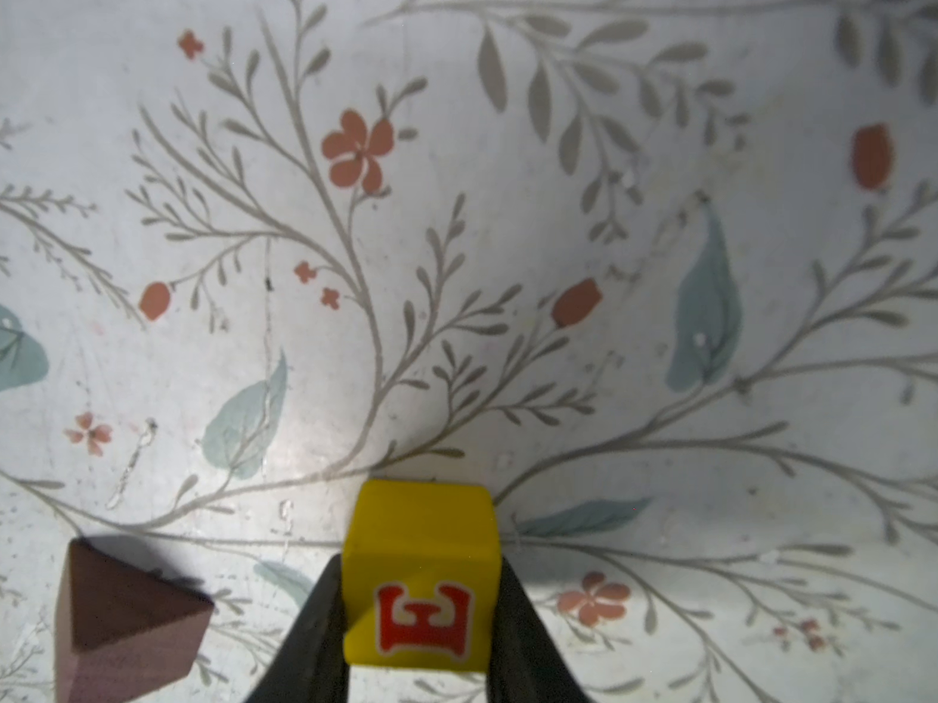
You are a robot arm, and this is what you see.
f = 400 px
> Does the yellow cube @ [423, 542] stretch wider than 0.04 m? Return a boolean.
False
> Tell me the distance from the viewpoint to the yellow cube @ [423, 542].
About 7.6 cm
